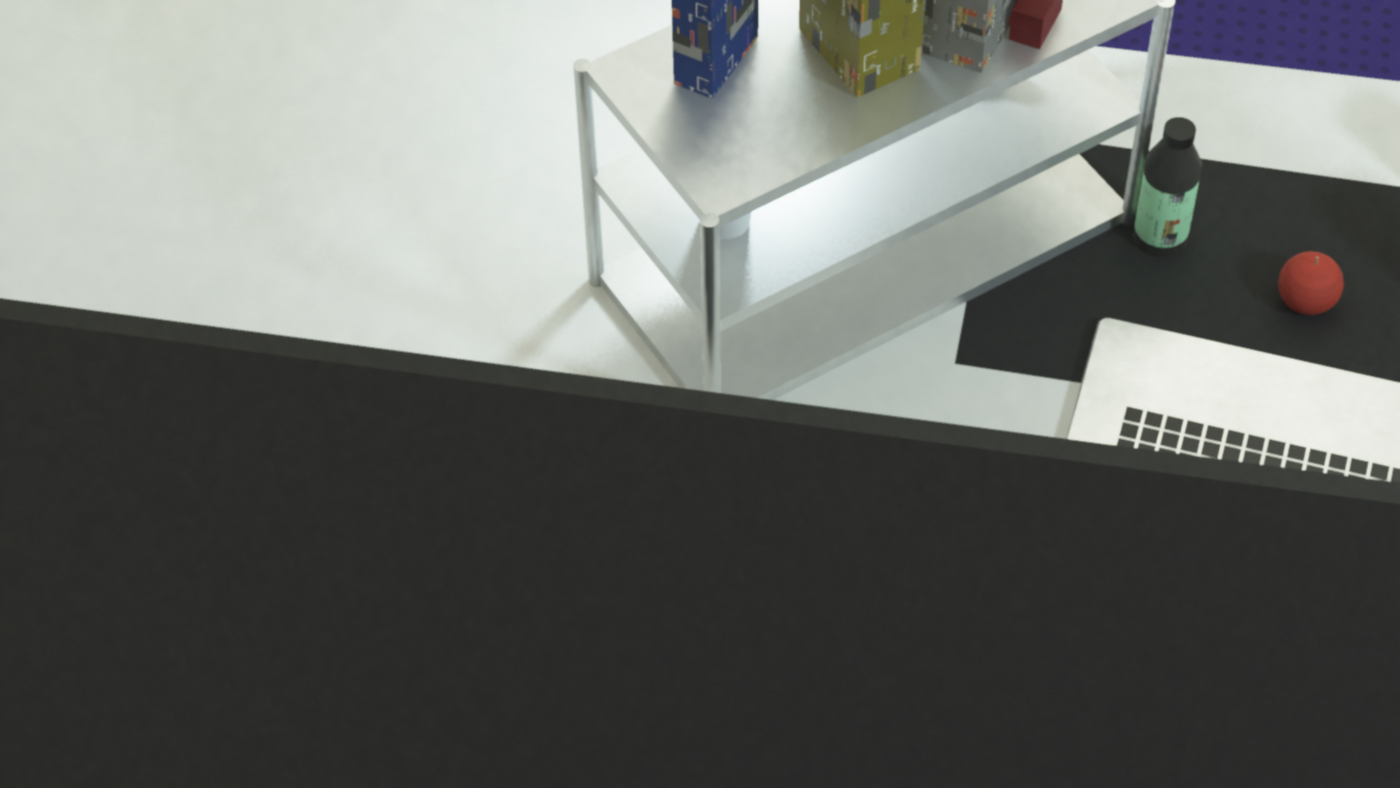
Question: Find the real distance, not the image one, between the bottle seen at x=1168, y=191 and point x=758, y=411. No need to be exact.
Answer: 2 ft

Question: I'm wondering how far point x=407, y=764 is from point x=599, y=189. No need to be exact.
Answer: 2 ft

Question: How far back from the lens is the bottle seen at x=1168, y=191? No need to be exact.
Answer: 9 ft

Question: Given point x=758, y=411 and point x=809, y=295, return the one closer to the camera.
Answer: point x=758, y=411

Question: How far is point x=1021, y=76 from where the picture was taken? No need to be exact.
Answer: 8 ft

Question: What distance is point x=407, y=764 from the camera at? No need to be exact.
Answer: 9 ft

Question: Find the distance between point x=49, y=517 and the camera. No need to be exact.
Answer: 8 ft

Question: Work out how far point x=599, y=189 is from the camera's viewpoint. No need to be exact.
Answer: 8 ft

